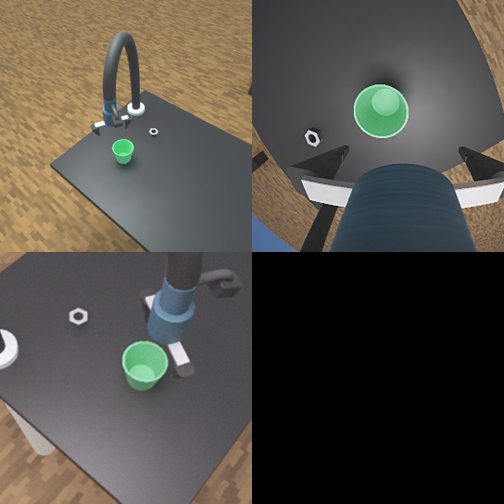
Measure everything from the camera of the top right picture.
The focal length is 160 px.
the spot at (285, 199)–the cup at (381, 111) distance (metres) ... 2.35
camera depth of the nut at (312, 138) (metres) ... 0.38
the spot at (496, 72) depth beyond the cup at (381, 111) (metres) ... 0.55
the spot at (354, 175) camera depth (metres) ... 0.41
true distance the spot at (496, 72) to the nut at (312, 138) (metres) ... 1.22
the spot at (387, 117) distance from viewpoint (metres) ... 0.31
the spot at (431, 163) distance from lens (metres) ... 0.36
